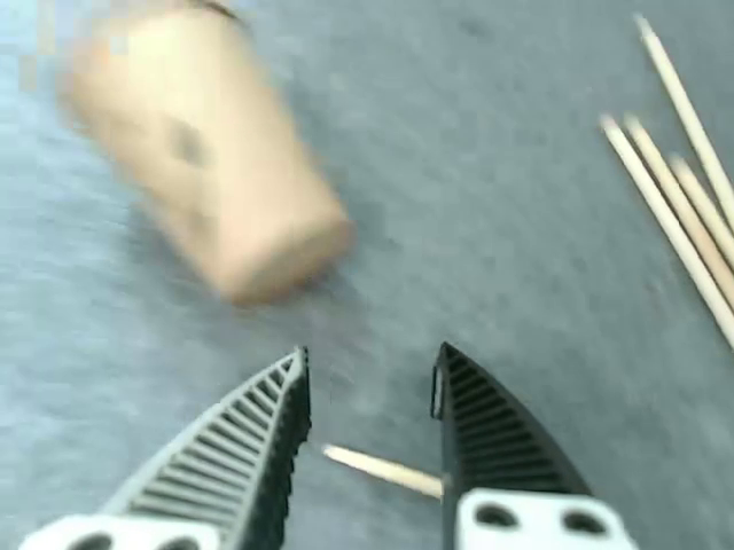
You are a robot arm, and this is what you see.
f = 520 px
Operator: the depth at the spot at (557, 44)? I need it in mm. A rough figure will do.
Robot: 225
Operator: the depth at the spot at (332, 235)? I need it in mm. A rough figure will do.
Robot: 169
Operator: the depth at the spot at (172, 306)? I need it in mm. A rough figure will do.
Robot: 202
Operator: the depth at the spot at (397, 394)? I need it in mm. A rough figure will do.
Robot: 189
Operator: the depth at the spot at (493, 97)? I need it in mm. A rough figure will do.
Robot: 218
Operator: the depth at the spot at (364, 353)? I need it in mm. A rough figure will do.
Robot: 194
